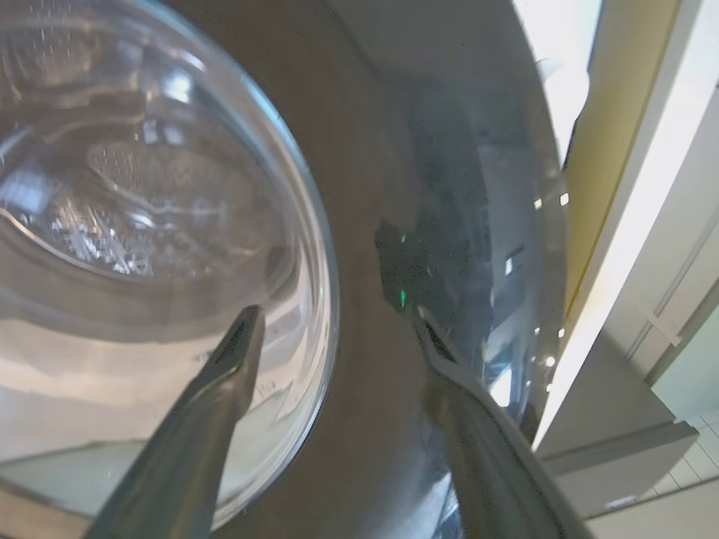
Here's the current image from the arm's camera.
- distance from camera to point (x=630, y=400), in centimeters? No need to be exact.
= 94
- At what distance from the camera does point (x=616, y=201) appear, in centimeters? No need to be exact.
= 35
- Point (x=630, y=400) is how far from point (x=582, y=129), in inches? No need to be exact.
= 36
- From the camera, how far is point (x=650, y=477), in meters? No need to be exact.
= 0.93
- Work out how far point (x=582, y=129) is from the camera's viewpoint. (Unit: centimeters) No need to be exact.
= 35
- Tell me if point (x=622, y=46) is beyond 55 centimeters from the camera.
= no
